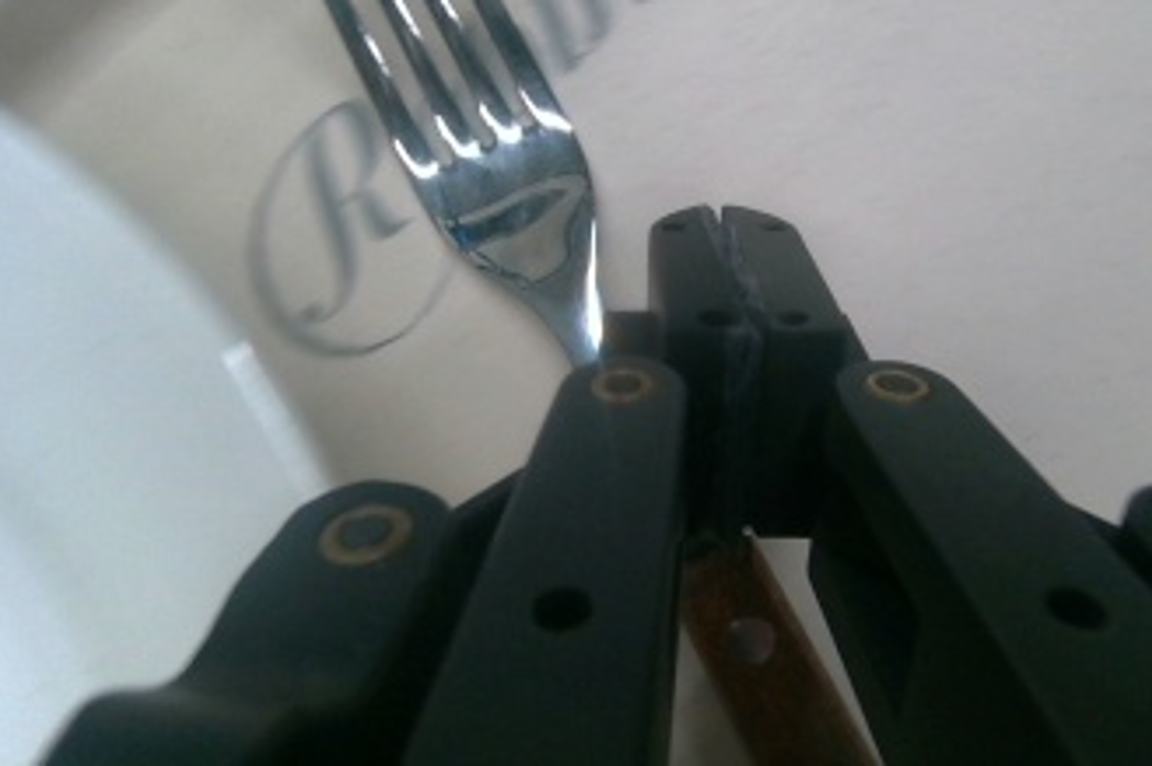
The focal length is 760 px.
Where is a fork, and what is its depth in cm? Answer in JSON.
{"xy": [491, 166], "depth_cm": 11.2}
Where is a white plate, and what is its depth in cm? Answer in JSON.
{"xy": [120, 470], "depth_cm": 7.9}
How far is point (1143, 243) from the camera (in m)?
0.117
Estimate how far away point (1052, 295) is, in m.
0.115
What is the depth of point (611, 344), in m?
0.086
